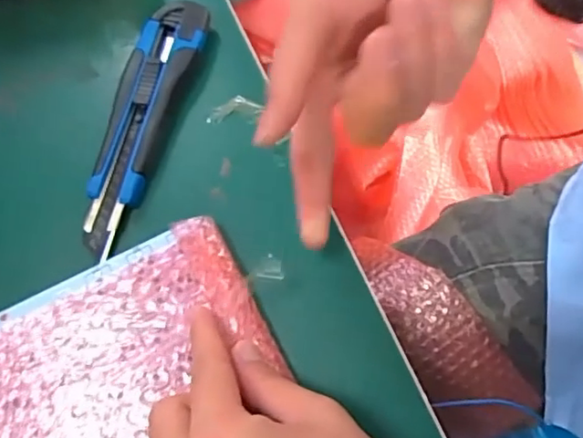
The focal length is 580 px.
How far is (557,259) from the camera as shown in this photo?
0.430m

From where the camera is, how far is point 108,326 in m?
0.309

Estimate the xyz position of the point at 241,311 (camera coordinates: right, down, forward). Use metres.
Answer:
(-0.027, 0.049, 0.311)

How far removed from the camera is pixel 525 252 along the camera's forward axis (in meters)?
0.441

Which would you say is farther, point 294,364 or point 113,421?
point 294,364

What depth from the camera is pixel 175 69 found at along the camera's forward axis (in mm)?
374

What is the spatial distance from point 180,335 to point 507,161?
0.882m

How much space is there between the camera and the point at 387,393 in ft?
1.027

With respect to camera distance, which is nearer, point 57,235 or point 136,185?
point 136,185

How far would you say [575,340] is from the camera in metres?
0.433

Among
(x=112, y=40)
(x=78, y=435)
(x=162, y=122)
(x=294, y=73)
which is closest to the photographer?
(x=294, y=73)

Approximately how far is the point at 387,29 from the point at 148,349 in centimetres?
19.6

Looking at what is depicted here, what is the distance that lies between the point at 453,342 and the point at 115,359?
0.808 feet

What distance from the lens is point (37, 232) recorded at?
453 millimetres

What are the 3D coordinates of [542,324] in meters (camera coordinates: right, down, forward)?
(0.184, 0.077, 0.422)

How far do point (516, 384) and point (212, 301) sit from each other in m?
0.263

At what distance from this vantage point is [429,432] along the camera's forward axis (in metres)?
0.303

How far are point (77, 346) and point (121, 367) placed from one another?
26 millimetres

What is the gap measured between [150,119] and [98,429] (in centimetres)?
18.1

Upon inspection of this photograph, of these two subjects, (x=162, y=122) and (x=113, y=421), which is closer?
(x=113, y=421)

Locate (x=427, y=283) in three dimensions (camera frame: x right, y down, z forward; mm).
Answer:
(103, 49, 437)

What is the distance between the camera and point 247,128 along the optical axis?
1.226 ft

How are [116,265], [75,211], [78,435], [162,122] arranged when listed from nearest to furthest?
[78,435]
[116,265]
[162,122]
[75,211]
